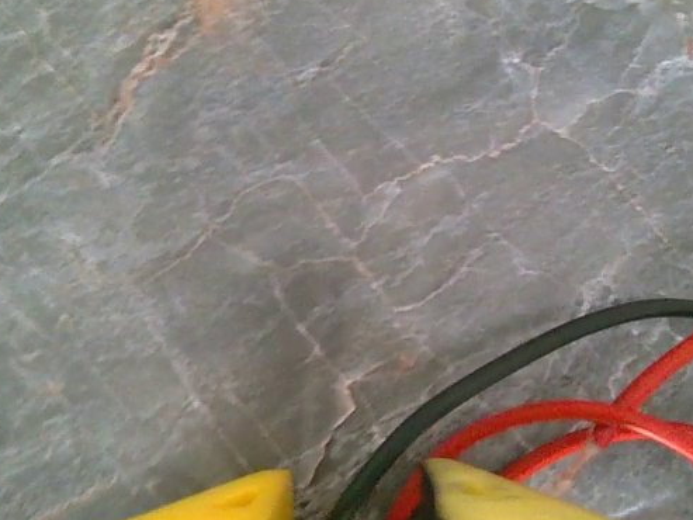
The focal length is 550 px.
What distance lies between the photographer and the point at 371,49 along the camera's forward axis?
97 mm

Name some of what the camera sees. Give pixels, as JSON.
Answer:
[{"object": "black cable", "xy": [501, 375]}]

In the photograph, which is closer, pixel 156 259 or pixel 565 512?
pixel 565 512

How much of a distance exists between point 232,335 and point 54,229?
0.04 m

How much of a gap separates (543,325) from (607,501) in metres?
0.03

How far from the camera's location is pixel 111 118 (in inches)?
3.72

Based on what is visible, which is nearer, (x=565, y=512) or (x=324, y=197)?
(x=565, y=512)

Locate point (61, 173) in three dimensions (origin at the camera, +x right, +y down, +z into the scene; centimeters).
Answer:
(-4.8, -1.4, 9.4)

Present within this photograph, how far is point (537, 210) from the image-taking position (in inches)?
3.84

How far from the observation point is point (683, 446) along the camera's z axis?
0.09 metres

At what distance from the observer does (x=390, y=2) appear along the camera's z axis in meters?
0.10

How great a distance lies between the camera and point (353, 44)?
9.7 centimetres

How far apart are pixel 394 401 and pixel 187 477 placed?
0.04m

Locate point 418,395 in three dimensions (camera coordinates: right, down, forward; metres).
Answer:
(0.012, 0.024, 0.095)

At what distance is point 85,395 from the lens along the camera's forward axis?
0.09 metres

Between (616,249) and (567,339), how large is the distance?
19 millimetres

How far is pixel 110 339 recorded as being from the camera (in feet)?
0.30
